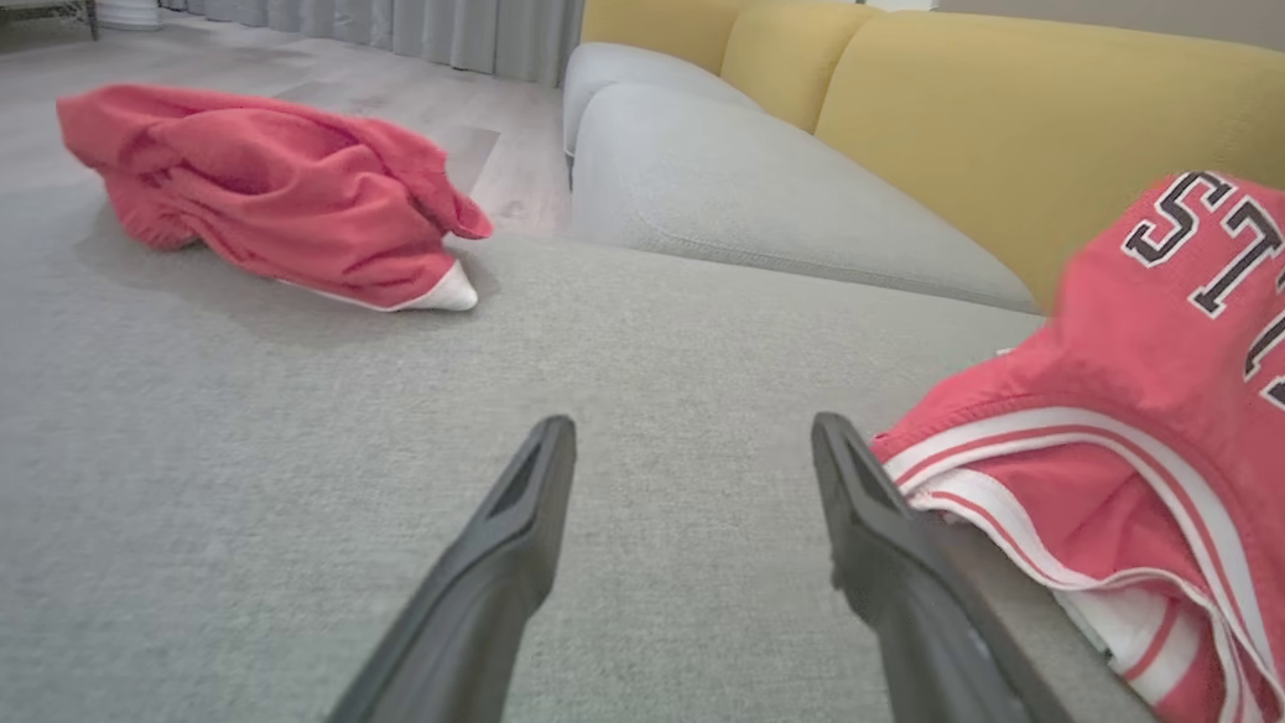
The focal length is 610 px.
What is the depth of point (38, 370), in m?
0.204
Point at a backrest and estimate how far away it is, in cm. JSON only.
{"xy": [1021, 120], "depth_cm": 90.9}
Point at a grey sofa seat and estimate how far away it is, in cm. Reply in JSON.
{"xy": [708, 186], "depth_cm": 74.1}
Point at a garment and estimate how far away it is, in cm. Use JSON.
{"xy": [312, 192], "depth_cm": 24.4}
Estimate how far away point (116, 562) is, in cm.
15.7
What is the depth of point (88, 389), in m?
0.203
